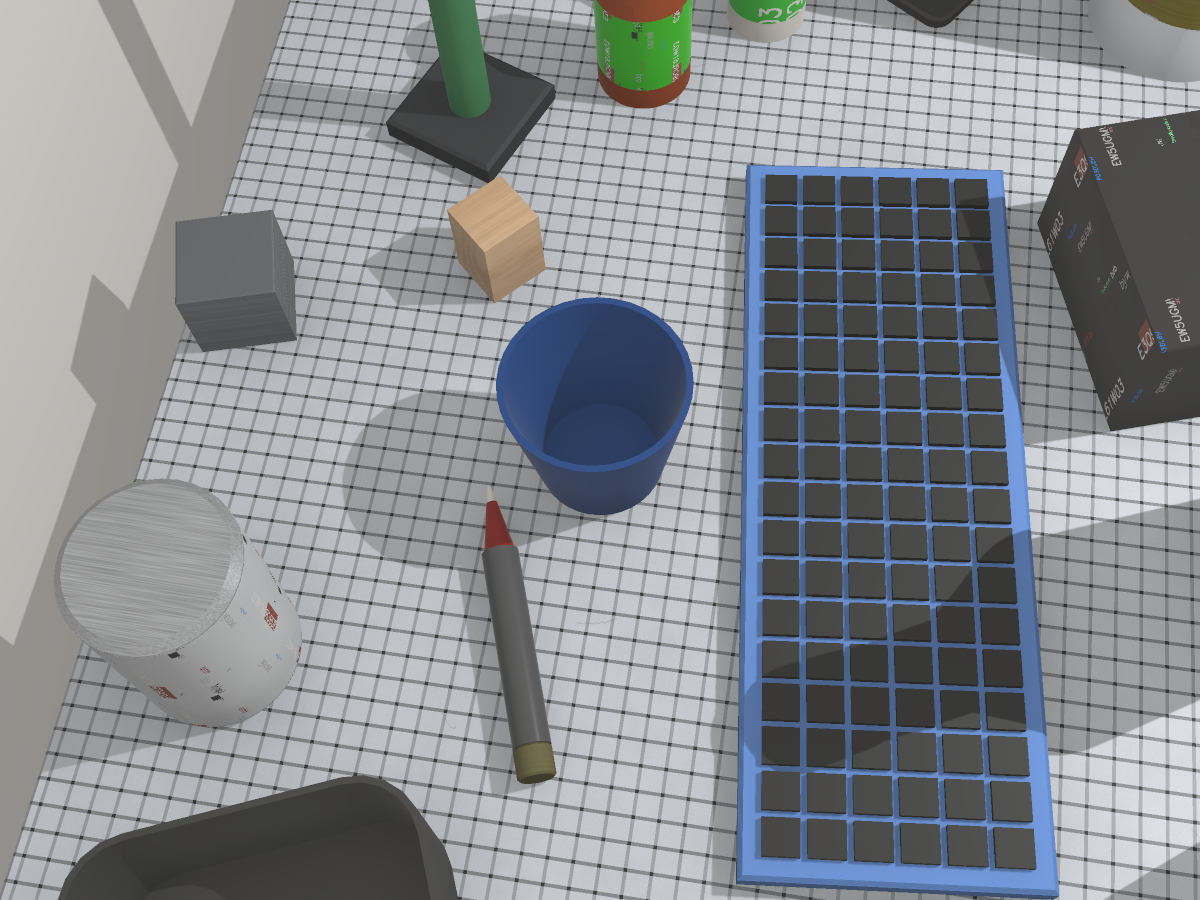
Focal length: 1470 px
What's the camera's distance to the block near column 497, row 238?
Close to 69.9 centimeters.
Relative to the can near column 178, row 602, how far back does the spot at pixel column 762, row 26 sit?
It's 23.4 centimeters deeper.
The spot at pixel column 731, row 19 and the marker near column 516, row 651: which one is nearer to the camera?
The marker near column 516, row 651, I think.
How much distance separates the camera from the spot at pixel column 766, row 420?
It's 68.5 centimeters away.
How far from the camera would you say the spot at pixel column 992, row 805 is?
Roughly 60.6 centimeters.
Does the spot at pixel column 862, row 699 lie beyond 40 centimeters of the camera?
Yes.
I want to know how far the spot at pixel column 512, row 668 is from the camera.
Its depth is about 63.9 centimeters.
Tell me how far into the scene the spot at pixel column 376, row 573 sits, measured from the camera.
67.8 centimeters, roughly.
